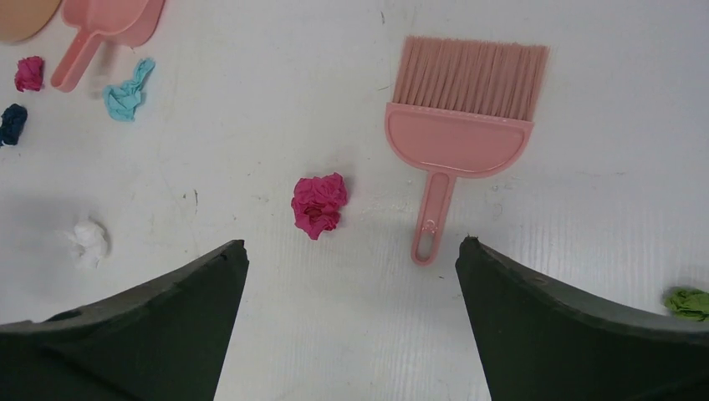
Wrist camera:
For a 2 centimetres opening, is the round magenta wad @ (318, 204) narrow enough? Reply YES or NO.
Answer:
NO
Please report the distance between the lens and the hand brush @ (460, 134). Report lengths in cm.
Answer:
About 29.8 centimetres
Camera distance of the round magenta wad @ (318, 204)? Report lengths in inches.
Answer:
About 12.6 inches
